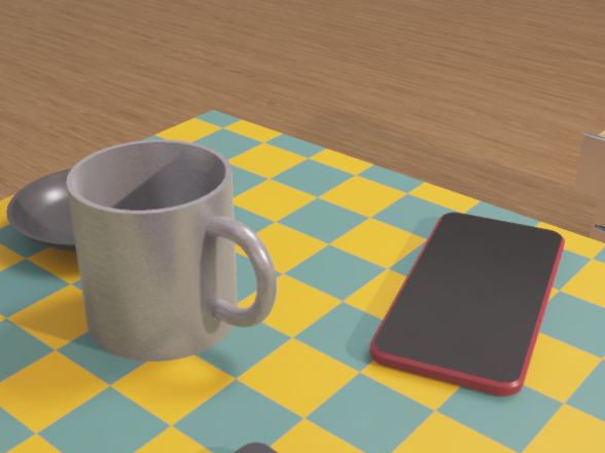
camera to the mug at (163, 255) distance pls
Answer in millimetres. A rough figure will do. 418 mm
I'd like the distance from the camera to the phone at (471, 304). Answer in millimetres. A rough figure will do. 480 mm
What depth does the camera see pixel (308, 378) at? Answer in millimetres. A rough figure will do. 438 mm
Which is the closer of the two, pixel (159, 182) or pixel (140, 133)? Pixel (159, 182)
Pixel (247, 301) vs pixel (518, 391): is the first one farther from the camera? Yes
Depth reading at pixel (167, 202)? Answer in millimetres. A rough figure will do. 492 mm
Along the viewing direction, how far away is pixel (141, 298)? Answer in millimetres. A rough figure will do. 429 mm
